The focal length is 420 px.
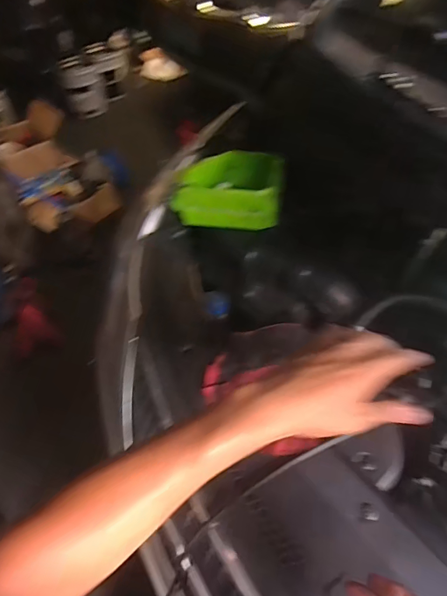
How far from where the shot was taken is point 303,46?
843 millimetres

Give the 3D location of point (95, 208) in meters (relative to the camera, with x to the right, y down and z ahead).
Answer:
(-0.714, -0.501, 2.328)

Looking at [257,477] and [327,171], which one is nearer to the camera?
[257,477]

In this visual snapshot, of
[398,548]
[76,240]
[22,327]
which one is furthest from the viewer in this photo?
[76,240]

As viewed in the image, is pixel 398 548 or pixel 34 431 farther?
pixel 34 431

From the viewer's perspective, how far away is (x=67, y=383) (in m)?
1.887

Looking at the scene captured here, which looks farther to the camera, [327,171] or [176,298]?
[327,171]

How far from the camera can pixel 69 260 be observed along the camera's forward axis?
2.284 m

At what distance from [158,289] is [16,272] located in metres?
1.151

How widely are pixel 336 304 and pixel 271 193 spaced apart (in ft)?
0.796

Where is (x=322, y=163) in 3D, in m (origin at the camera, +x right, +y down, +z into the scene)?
(0.203, -0.276, 0.858)

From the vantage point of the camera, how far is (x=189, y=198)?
81.6 cm

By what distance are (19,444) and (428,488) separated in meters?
1.682

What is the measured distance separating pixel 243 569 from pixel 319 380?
0.293 m

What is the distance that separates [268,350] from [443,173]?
359 mm

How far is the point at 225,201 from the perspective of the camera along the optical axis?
80.8 centimetres

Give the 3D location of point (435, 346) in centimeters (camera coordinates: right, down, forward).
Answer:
(34.7, 7.9, 68.0)

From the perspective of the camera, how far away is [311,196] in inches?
34.62

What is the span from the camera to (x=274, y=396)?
36.4cm

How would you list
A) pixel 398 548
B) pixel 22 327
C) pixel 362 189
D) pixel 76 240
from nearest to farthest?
1. pixel 398 548
2. pixel 362 189
3. pixel 22 327
4. pixel 76 240

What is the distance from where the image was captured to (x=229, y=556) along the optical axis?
0.518m

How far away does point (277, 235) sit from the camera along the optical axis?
909 mm

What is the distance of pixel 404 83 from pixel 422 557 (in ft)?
2.246
